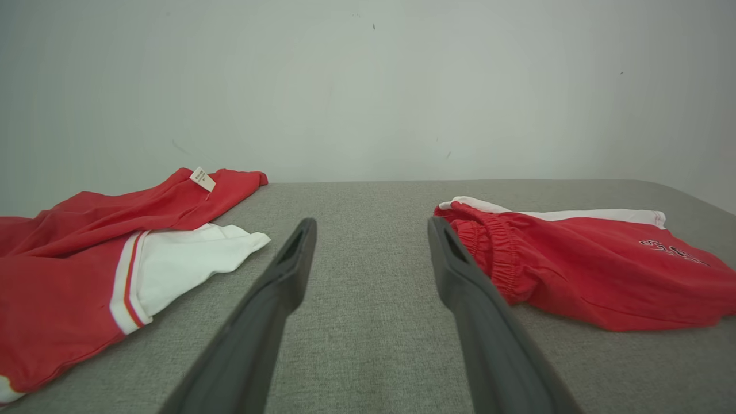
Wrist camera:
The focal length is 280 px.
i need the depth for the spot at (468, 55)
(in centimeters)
The estimated depth of the spot at (468, 55) from the camera is 55.1 cm.
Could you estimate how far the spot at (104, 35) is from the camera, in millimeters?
Measured from the camera, the spot at (104, 35) is 481 mm away.
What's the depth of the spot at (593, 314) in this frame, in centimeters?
The spot at (593, 314) is at a depth of 20.2 cm.
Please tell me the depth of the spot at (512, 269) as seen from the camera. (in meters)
Measured from the camera, the spot at (512, 269) is 0.210 m away.
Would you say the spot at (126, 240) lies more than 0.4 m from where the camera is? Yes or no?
no
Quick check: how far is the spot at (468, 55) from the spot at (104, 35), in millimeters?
The estimated distance from the spot at (104, 35) to the spot at (468, 55) is 681 mm.
